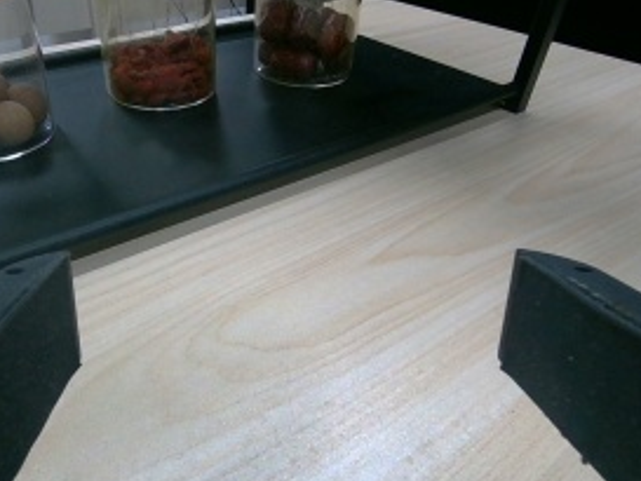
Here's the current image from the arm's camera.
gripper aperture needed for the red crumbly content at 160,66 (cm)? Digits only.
3.6
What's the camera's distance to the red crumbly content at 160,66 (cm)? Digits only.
27.4
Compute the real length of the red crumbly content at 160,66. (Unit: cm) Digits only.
5.6
